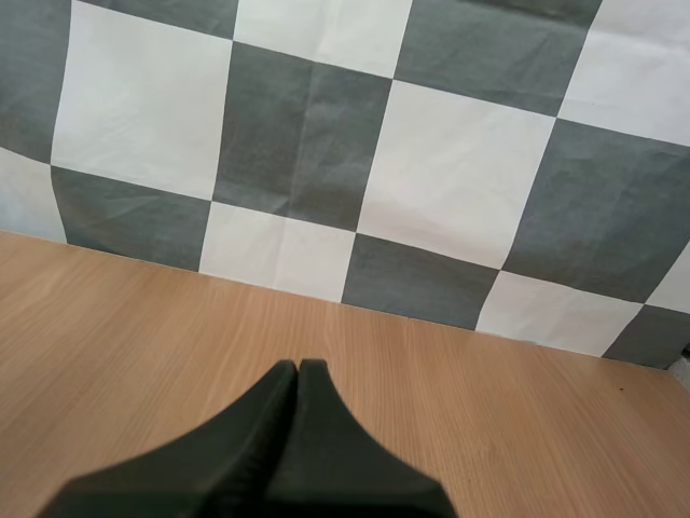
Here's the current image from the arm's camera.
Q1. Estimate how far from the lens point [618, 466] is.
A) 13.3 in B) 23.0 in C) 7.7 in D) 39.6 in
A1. A) 13.3 in

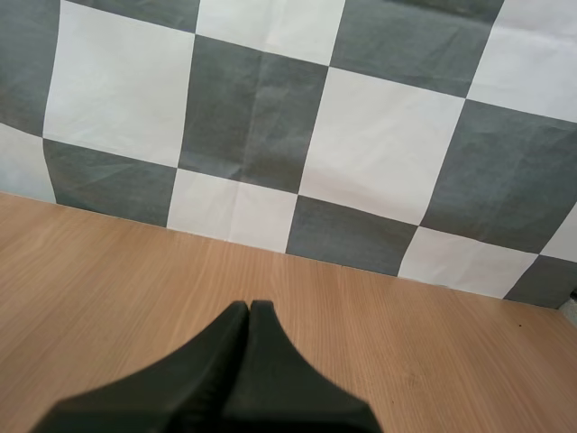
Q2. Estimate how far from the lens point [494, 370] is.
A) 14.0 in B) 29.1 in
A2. A) 14.0 in

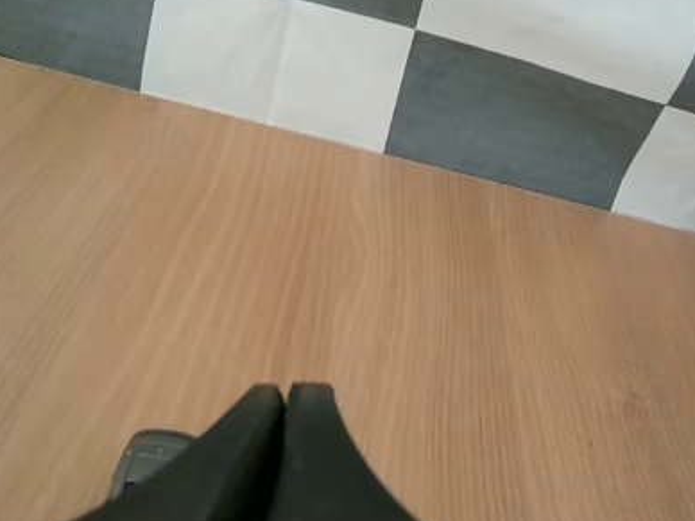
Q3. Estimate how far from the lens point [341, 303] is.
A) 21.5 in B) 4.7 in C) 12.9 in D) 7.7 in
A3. C) 12.9 in

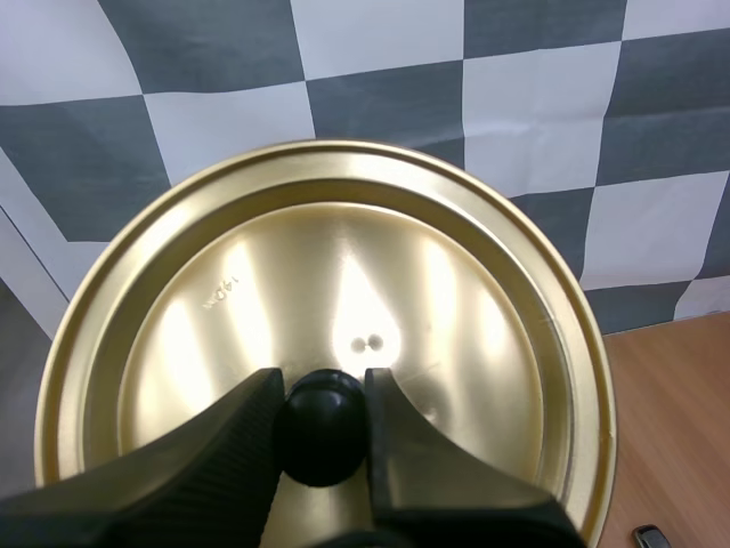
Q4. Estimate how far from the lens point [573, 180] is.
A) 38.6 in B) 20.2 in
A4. B) 20.2 in

